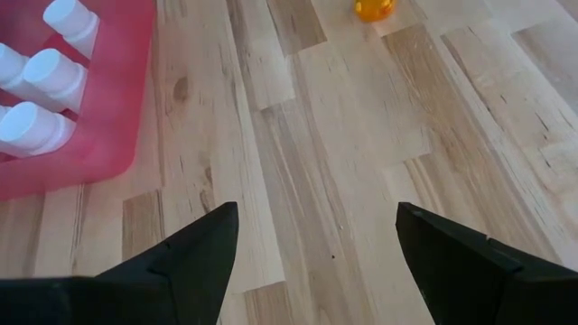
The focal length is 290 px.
The end effector reaches the white cap at pixel <29, 123> with its fingertips after moving 21.3 cm left, 0.7 cm up and 12.3 cm forward.
The camera is separated from the red basket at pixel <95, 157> by 24.1 cm.
Taken left-right from the claw, the red basket is located 17.5 cm left.
